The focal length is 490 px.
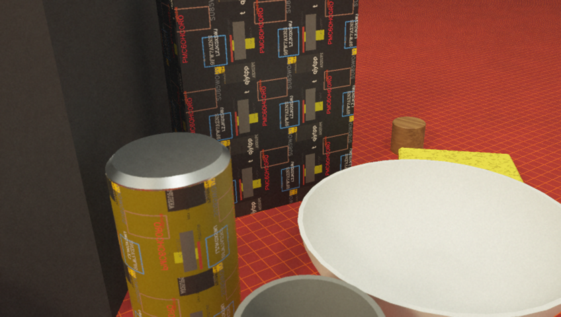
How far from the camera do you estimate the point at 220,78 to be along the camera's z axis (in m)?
0.374

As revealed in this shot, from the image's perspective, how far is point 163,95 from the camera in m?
0.450

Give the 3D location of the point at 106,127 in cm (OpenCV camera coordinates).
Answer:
(-11.0, -1.9, 31.1)

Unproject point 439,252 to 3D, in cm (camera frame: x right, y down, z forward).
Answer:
(12.0, 7.1, 37.3)

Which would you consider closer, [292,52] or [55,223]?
[55,223]

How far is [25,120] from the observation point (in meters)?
0.259

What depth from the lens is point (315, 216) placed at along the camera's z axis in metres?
0.358

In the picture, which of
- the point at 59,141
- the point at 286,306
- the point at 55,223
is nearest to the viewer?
the point at 286,306

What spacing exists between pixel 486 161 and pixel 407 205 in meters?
0.109

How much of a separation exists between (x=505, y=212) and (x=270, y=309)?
22.3cm

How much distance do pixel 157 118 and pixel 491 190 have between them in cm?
28.1

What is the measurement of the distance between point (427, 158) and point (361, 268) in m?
0.158

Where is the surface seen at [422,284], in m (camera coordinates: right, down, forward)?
(0.098, 0.087, 0.340)

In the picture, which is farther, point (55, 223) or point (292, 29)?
point (292, 29)

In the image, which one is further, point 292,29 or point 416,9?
point 416,9

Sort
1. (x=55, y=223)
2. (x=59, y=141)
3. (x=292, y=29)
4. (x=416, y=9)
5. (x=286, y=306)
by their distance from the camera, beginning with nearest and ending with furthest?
(x=286, y=306) → (x=59, y=141) → (x=55, y=223) → (x=292, y=29) → (x=416, y=9)

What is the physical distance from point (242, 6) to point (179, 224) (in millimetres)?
186

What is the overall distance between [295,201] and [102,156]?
19.6 centimetres

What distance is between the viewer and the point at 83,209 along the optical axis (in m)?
0.282

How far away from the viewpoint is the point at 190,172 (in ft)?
0.794

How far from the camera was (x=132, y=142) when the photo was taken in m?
0.277

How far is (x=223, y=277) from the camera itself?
275 mm

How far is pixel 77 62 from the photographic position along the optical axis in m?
0.271
